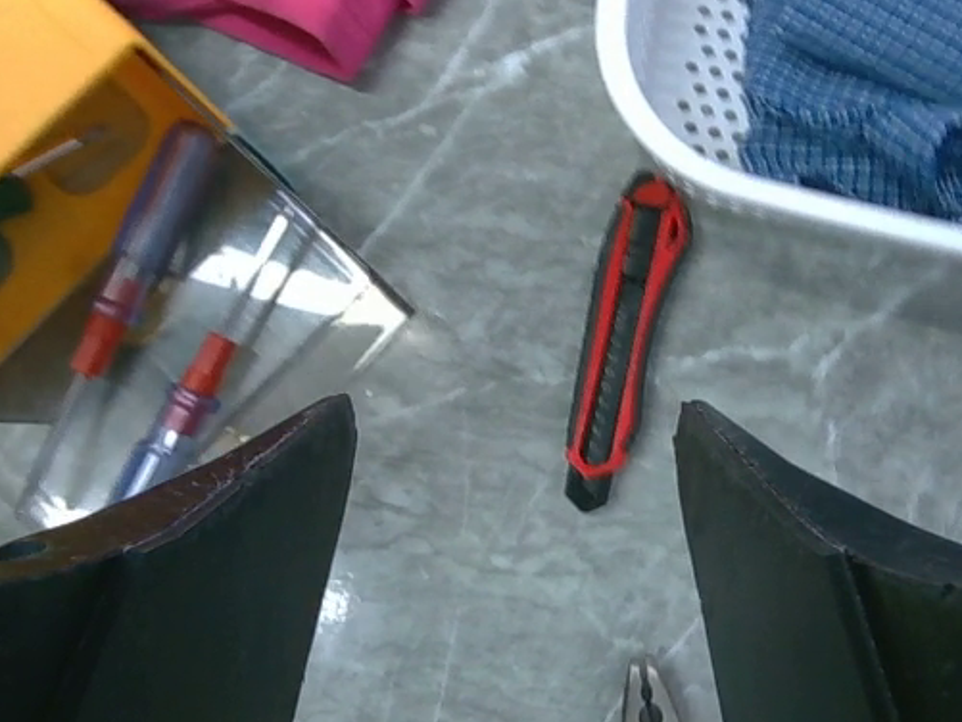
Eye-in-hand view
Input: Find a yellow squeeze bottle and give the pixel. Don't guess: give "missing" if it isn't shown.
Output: missing
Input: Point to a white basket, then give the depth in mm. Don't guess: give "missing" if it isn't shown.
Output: (x=638, y=79), 296 mm
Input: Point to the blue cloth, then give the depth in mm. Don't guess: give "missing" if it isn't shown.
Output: (x=926, y=22), 329 mm
